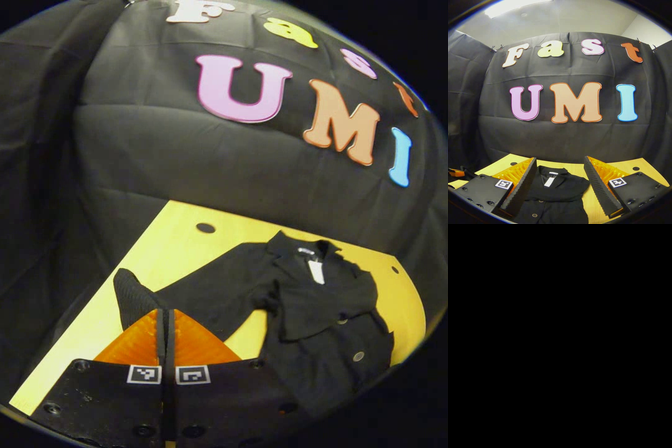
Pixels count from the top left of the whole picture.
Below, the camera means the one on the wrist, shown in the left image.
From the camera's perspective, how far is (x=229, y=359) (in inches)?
3.05

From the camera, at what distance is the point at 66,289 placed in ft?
1.727

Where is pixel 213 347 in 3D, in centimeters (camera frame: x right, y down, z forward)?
(0.0, 7.6, 8.9)

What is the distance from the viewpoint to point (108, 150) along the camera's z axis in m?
0.574

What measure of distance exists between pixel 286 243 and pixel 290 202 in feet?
0.789

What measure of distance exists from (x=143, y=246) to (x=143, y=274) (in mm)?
97

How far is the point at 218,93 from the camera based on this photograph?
537mm

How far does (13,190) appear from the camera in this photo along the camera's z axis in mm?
259

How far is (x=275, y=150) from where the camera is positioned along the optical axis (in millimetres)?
622

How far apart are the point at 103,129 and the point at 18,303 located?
2.399 feet

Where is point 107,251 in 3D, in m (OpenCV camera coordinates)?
(-0.515, 0.145, 0.762)

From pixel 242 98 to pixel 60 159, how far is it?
26.53 inches

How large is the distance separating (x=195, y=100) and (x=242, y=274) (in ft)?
2.031

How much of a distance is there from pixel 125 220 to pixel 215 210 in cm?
35.6

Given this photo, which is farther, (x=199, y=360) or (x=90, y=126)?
(x=90, y=126)

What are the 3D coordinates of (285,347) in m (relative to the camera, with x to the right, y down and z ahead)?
(0.108, 0.200, 0.229)

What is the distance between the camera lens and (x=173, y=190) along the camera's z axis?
0.665 meters

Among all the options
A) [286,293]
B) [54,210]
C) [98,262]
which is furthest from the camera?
[98,262]

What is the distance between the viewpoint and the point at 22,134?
24.2 cm

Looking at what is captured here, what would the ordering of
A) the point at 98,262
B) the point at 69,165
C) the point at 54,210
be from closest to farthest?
the point at 54,210, the point at 69,165, the point at 98,262

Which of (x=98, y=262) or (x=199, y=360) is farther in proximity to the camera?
(x=98, y=262)

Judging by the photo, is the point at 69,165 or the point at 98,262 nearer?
the point at 69,165

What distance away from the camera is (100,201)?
25.92 inches
